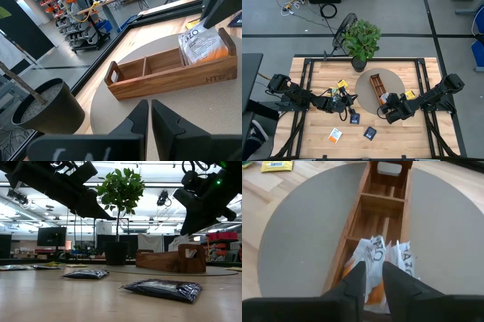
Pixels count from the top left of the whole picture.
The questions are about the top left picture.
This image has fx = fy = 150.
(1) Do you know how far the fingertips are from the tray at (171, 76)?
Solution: 16.9 centimetres
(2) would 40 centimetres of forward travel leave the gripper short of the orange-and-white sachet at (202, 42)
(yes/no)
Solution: no
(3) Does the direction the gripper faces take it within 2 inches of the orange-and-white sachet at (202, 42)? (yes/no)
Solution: no
